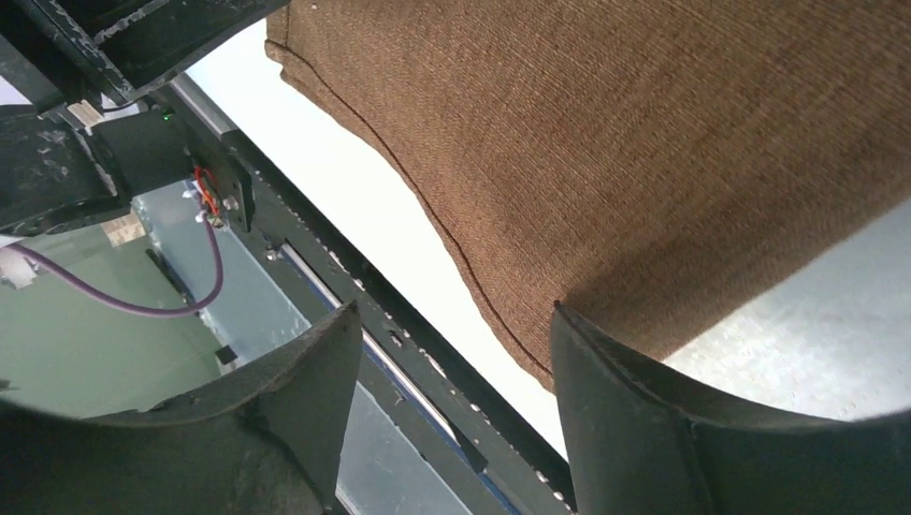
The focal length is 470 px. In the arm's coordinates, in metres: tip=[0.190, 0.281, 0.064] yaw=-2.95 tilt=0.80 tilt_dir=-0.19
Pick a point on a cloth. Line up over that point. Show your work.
Cloth: pixel (640, 147)
Going straight down, the gripper lands at: (536, 253)
Gap right in the picture ~ 0.028 m
Gap up in the picture ~ 0.050 m
Picture right, in the arm's axes = (cos(yaw), sin(yaw)) = (cos(-2.95), sin(-2.95)) = (-0.982, -0.190)
Picture up, in the arm's axes = (-sin(yaw), cos(yaw)) = (0.190, -0.982)
Move = gap right * picture right + gap up * picture up = 0.028 * (-0.982, -0.190) + 0.050 * (0.190, -0.982) = (-0.018, -0.054) m
New position = tip + move = (0.190, 0.281) + (-0.018, -0.054) = (0.172, 0.227) m
Length of the move = sqrt((-0.018)**2 + (-0.054)**2) = 0.057 m
Lined up before the move (within 0.02 m)? 0.057 >= 0.02, so no
